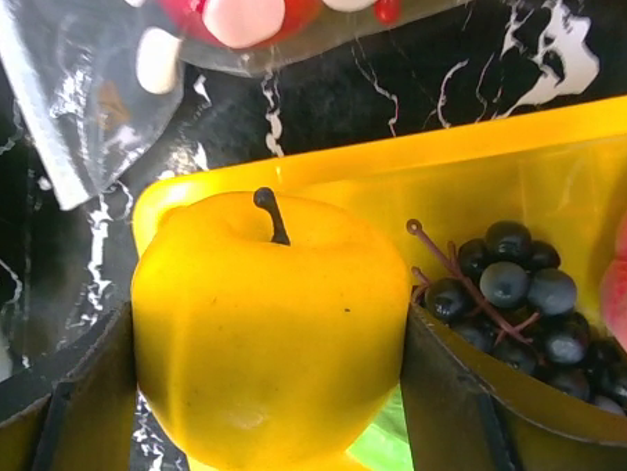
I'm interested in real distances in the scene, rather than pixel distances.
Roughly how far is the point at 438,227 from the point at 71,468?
0.650ft

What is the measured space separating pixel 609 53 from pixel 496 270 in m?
0.106

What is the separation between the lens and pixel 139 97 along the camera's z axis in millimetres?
222

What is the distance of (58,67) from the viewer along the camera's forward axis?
0.804 feet

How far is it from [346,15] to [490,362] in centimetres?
14.8

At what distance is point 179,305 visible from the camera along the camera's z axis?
119mm

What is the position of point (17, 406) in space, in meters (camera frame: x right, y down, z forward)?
(-0.044, 0.026, 0.078)

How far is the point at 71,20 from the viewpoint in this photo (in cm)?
23.8

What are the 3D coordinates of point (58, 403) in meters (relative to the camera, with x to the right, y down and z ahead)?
(-0.041, 0.027, 0.083)

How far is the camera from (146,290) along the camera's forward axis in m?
0.125

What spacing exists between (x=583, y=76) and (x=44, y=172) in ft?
0.869

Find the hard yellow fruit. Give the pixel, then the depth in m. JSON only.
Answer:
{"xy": [269, 338], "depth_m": 0.116}

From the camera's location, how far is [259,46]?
0.206 meters

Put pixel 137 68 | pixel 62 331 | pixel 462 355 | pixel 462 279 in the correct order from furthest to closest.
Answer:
pixel 62 331 > pixel 462 279 > pixel 137 68 > pixel 462 355

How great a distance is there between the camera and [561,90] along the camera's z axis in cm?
24.0

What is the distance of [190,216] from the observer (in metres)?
0.138

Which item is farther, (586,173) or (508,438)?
(586,173)

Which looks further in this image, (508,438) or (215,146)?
(215,146)
